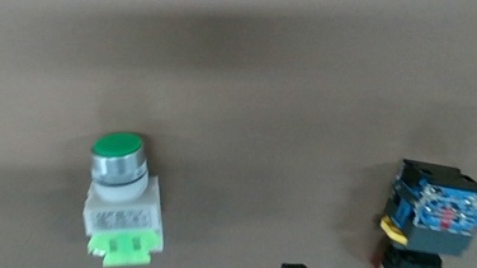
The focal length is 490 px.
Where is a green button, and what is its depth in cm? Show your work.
Pixel: (117, 145)
Opposite edges: (95, 144), (141, 144)
Size in the image = 141 − 95 = 46 px
Physical size ≈ 2.3 cm
Depth = focal length × physical size ÷ size in the image = 490 × 2.3 ÷ 46 = 24.5 cm
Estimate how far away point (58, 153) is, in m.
0.26
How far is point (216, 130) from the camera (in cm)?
25.7
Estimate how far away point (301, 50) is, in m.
0.24
